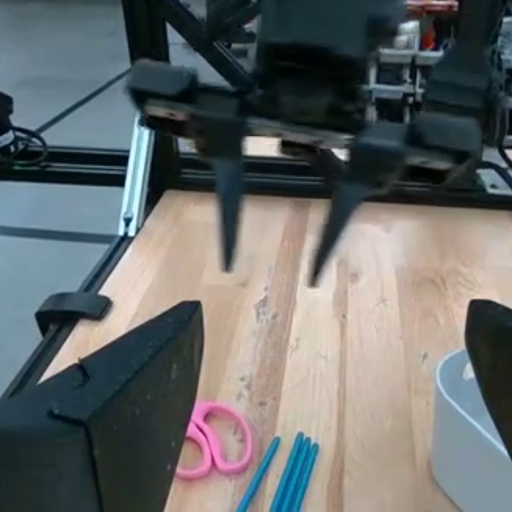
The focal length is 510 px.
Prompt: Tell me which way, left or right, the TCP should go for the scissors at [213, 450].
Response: Left, as far as I can tell.

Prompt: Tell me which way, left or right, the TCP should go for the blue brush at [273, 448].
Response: Left, as far as I can tell.

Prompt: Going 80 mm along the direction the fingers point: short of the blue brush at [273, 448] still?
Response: Yes.

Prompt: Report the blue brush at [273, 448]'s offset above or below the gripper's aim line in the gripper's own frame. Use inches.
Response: It's 7.6 in down.

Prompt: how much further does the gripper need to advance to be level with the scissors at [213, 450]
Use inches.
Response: Estimated 6.4 in.

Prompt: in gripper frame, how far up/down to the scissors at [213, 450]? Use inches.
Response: Move 7.6 in down.

